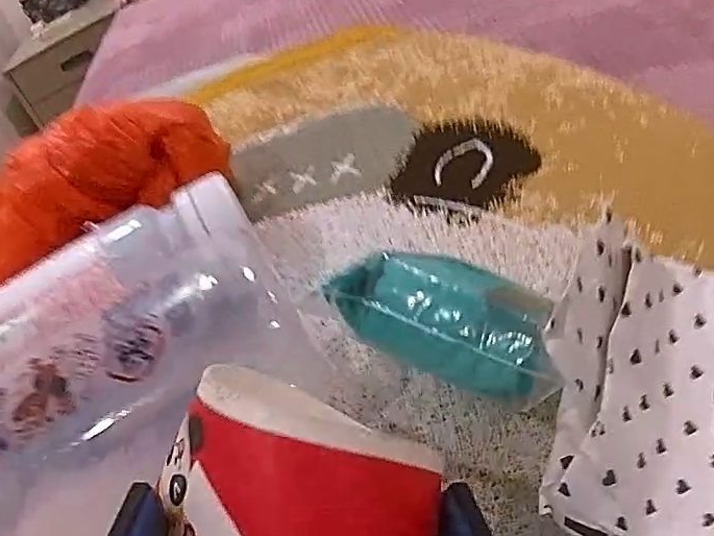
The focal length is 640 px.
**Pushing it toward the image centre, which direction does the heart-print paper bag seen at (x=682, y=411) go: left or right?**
left

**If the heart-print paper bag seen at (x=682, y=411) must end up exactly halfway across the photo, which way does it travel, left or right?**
left

